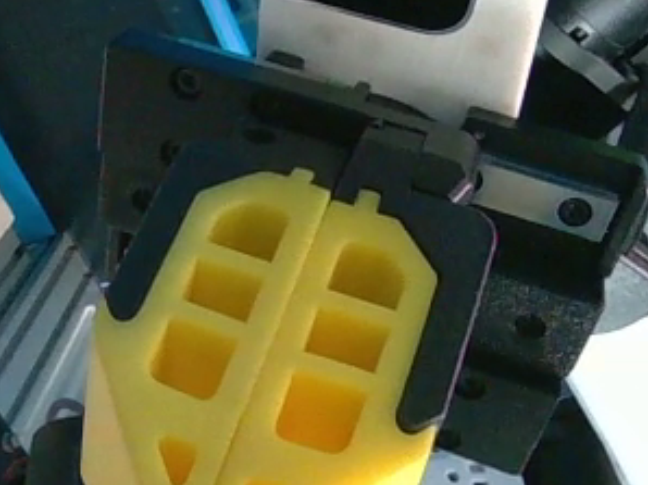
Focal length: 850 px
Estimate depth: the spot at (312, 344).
approx. 0.122 m
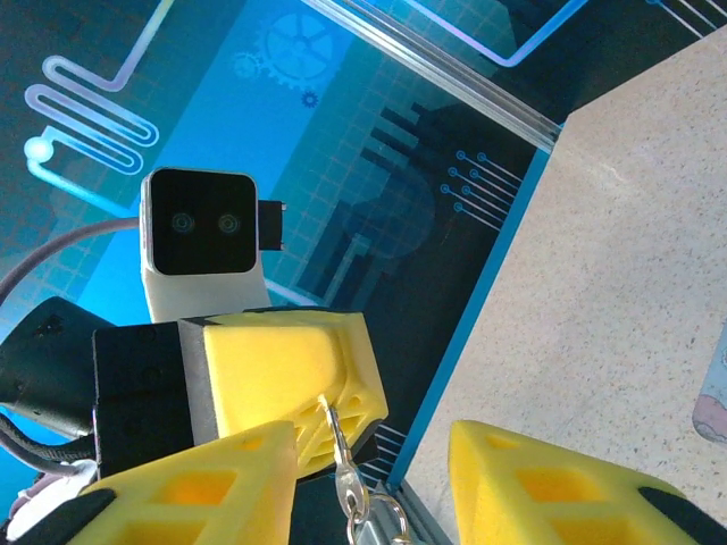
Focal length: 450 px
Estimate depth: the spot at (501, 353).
approx. 0.638 m
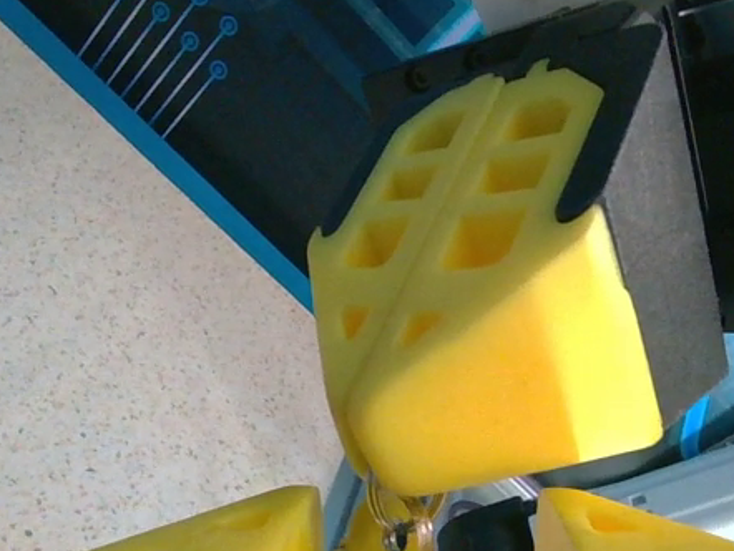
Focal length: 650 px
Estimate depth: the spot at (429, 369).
approx. 0.073 m
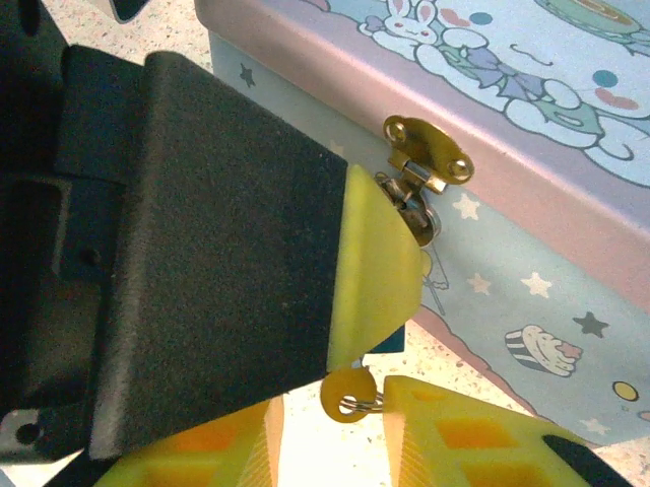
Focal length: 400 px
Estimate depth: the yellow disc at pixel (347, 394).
approx. 0.098 m
